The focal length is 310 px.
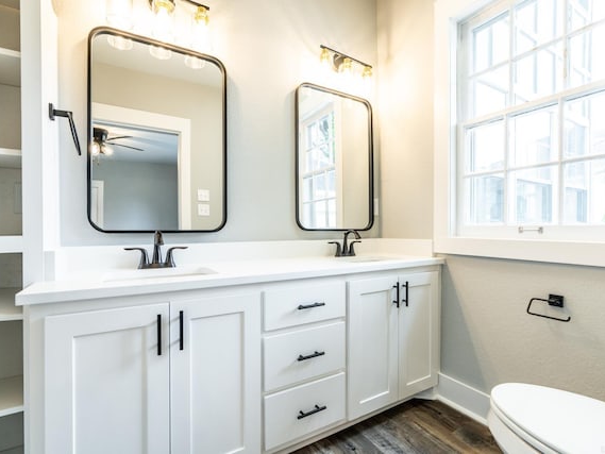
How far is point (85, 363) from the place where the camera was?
953 millimetres

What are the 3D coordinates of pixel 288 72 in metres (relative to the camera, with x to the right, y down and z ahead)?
(-0.09, -0.97, 1.93)

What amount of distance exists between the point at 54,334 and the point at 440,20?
238cm

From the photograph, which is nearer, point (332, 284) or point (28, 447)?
point (28, 447)

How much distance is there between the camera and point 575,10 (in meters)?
1.40

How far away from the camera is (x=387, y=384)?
1603mm

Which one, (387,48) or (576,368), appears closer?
(576,368)

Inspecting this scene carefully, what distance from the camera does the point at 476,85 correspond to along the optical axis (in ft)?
5.92

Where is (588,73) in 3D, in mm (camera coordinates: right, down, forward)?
(1265, -677, 1361)

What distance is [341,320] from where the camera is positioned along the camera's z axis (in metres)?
1.44

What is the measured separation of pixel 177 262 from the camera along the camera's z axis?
1.56m

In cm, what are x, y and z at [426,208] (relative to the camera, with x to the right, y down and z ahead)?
(79, -11, 195)

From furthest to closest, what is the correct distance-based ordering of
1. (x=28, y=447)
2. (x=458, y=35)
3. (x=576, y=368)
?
(x=458, y=35) > (x=576, y=368) > (x=28, y=447)

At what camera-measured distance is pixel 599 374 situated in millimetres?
1254

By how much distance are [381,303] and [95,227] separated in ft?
4.62

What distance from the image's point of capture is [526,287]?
58.5 inches

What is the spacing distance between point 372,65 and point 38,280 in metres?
2.34

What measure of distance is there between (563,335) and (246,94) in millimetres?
1983

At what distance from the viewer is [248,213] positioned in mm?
1784

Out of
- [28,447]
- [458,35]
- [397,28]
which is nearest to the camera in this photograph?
[28,447]

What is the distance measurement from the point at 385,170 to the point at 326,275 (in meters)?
1.18

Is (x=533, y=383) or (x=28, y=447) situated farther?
(x=533, y=383)

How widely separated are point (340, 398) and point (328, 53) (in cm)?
203
